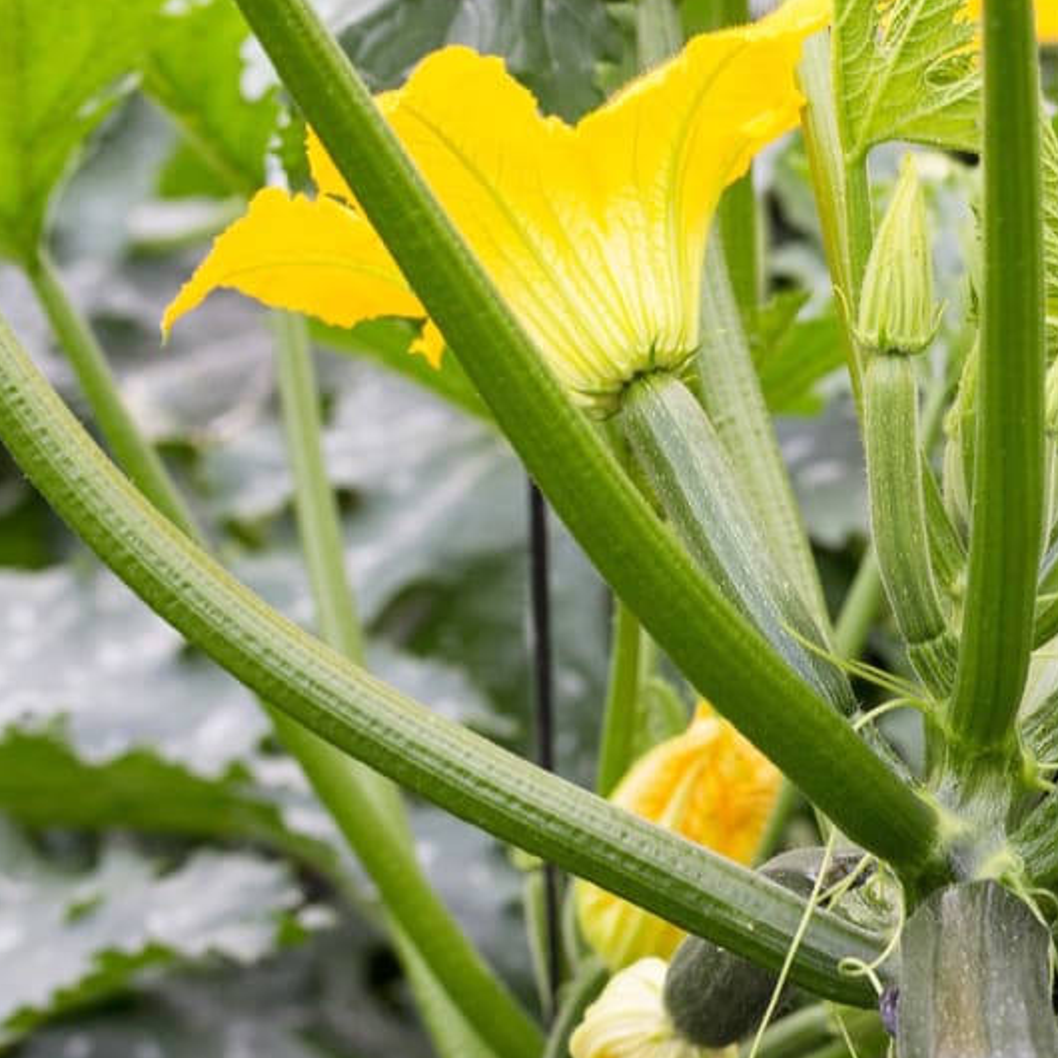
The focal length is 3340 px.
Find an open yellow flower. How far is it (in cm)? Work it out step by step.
Pixel: (545, 200)
Edge pixels: (162, 320), (797, 116)
Apparent size = √((797 − 162)² + (320 − 116)²) = 667 px
True size ≈ 16.6 cm
Distance = focal length × true size ÷ apparent size = 3340 × 16.6 ÷ 667 = 83.1 cm
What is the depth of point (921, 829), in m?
0.81
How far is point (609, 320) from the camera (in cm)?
83.7
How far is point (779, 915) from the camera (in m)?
0.81
